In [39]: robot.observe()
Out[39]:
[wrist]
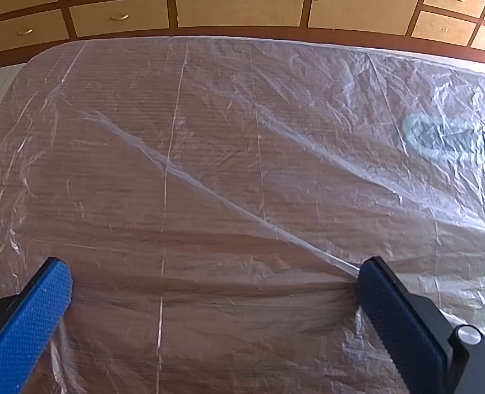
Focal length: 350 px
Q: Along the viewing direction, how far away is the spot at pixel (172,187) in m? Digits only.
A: 0.126
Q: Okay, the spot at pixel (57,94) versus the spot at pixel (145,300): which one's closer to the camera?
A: spot at pixel (145,300)
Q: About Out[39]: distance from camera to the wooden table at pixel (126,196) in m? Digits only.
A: 0.123
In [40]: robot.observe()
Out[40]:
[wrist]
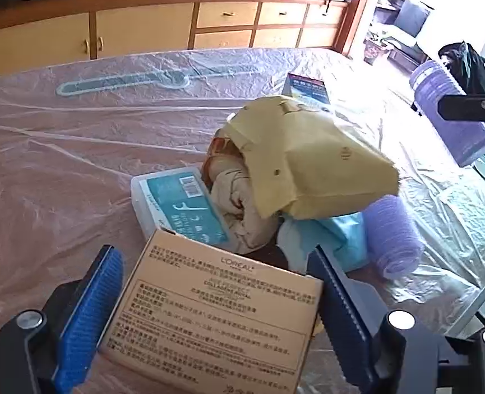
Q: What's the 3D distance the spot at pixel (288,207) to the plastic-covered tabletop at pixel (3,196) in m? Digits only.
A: 0.215
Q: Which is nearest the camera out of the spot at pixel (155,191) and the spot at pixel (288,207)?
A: spot at pixel (288,207)
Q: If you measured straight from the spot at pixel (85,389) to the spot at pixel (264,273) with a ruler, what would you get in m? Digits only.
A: 0.137
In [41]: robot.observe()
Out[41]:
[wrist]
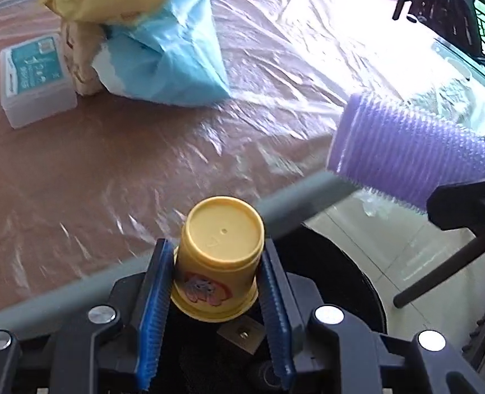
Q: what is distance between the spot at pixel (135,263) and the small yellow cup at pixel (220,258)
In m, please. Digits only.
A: 0.061
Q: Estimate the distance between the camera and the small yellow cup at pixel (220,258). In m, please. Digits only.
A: 0.096
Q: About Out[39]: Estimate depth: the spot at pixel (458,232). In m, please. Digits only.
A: 0.125
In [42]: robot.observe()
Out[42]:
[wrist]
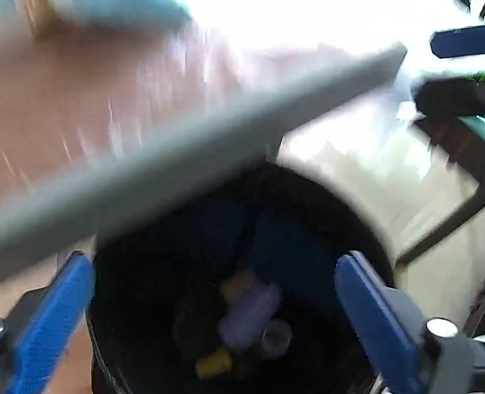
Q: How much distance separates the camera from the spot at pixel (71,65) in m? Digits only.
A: 0.173
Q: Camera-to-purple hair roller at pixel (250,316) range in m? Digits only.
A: 0.374
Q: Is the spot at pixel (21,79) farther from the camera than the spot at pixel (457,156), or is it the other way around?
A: spot at pixel (457,156)
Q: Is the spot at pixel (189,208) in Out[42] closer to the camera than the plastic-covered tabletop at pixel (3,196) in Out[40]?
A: No
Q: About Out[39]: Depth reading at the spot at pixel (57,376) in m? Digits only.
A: 0.087
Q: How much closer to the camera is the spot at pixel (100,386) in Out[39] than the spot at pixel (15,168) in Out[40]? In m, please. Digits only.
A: 0.156
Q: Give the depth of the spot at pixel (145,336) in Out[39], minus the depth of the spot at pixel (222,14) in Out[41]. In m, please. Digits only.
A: -0.214
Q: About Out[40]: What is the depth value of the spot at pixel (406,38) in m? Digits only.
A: 2.750
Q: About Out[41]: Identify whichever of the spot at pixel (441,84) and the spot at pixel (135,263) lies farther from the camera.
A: spot at pixel (441,84)
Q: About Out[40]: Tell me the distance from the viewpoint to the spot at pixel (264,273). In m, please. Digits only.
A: 0.102
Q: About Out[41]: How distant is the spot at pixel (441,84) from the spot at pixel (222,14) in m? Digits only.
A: 0.243
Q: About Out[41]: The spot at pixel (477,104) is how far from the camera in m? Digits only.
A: 0.309
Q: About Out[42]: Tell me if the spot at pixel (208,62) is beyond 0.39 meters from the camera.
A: No
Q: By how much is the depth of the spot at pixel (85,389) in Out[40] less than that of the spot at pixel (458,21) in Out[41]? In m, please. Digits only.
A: 1.352
